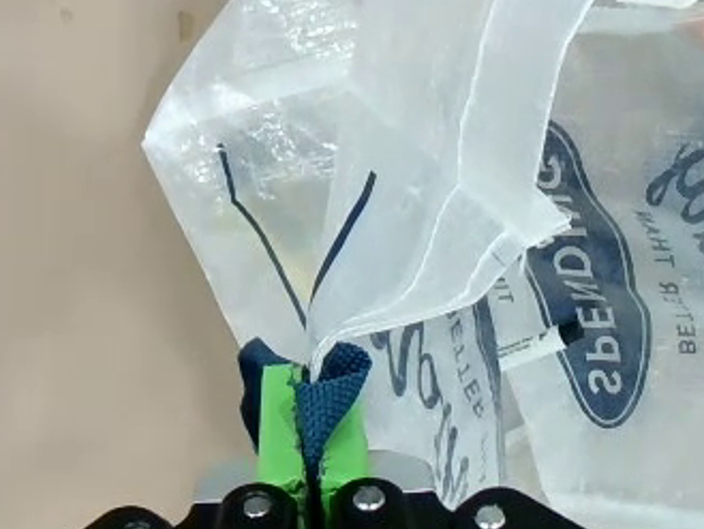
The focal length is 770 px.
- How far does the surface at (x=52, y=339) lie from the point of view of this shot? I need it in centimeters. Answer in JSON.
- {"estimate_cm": 35.0}
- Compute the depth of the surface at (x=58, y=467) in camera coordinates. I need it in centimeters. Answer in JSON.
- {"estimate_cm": 36.1}
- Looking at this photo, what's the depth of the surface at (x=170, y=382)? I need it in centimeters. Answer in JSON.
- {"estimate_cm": 37.0}
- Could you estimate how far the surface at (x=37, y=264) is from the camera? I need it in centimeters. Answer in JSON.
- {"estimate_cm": 34.1}
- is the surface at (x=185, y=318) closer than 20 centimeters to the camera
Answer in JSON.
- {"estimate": false}
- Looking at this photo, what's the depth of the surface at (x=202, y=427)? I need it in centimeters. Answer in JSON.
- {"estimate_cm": 37.9}
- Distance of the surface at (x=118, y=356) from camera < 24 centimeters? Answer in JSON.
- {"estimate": false}
